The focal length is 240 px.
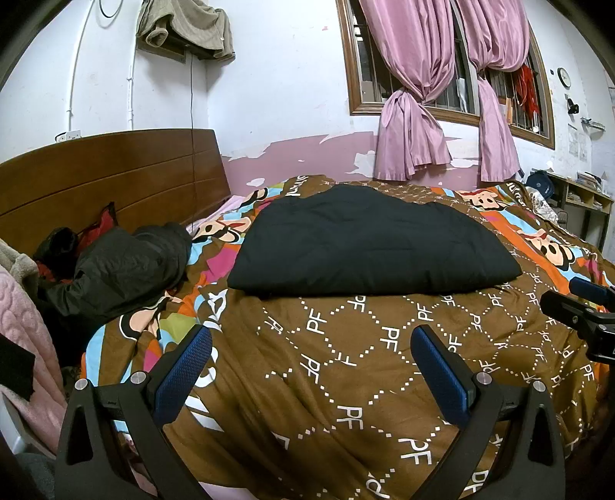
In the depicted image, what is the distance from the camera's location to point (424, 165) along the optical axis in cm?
118.9

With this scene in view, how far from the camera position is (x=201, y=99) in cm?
113.3

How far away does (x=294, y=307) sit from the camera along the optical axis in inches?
13.07

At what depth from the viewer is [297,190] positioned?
1071mm

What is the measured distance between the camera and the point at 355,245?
1.081 feet

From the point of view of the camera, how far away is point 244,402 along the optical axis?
197mm

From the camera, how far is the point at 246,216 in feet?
2.98

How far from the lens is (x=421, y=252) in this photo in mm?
326

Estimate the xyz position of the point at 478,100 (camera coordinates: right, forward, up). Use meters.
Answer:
(1.137, 0.987, 1.061)

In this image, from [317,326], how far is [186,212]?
963 millimetres

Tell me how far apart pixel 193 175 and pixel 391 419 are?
1.25m

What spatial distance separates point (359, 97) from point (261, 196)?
0.85m

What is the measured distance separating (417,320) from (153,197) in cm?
97.8

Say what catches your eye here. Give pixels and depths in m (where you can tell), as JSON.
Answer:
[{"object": "wooden headboard", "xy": [107, 173]}, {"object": "brown patterned quilt", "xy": [346, 365], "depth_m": 0.260}, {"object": "crumpled dark jacket", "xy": [123, 265], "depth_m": 0.341}]

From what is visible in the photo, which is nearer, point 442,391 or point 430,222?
point 442,391

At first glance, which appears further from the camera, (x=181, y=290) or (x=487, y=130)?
(x=487, y=130)

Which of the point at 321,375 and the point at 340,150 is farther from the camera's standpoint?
the point at 340,150

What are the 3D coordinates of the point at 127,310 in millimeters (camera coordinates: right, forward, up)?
(-325, 325, -91)
